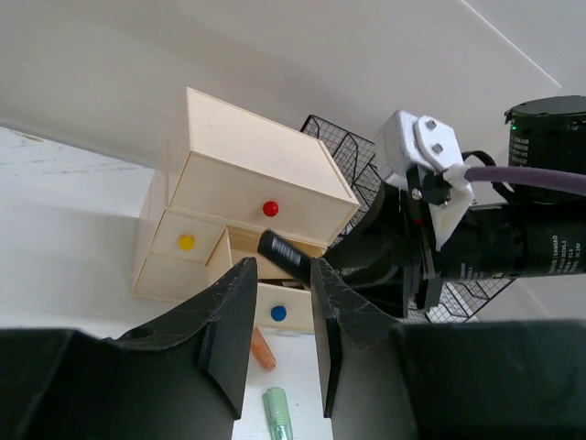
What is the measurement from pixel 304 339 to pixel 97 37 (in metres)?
0.595

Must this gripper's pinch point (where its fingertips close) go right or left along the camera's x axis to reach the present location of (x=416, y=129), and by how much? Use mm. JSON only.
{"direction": "right", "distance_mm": 74}

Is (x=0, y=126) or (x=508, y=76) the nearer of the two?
(x=0, y=126)

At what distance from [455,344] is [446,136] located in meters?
0.201

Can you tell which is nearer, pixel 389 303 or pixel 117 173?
pixel 389 303

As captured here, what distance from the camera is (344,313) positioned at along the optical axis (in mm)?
85

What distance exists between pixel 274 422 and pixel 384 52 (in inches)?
26.84

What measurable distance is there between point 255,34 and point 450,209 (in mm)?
558

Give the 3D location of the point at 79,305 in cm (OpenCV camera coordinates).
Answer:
(-26.5, 9.9, 43.6)

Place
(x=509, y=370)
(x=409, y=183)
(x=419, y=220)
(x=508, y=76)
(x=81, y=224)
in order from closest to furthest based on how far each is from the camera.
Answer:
(x=509, y=370) → (x=409, y=183) → (x=419, y=220) → (x=81, y=224) → (x=508, y=76)

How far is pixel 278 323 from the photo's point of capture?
1.484ft

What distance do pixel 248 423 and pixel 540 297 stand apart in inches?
29.59

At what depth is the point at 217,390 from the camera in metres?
0.084

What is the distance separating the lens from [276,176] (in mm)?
416

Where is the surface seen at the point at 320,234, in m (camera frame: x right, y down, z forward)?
(0.033, 0.012, 0.491)

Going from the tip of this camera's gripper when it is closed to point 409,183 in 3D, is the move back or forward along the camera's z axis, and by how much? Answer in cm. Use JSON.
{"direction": "forward", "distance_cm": 5.1}

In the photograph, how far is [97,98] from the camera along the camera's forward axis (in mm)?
637

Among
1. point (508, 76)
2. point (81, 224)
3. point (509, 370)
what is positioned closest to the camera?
point (509, 370)

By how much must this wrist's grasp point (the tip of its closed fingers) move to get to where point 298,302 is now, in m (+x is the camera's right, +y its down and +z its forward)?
(0.010, 0.077, 0.284)

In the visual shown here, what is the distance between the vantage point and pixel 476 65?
785mm

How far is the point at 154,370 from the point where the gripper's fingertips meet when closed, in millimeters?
102

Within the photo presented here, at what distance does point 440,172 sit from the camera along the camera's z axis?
19.5 cm

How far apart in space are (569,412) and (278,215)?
42.5cm

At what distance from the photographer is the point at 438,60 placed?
75.3 centimetres

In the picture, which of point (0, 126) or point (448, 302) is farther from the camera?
point (448, 302)

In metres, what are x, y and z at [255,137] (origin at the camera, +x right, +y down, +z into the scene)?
(-0.053, -0.115, 0.470)

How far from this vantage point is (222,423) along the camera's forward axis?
8.9 centimetres
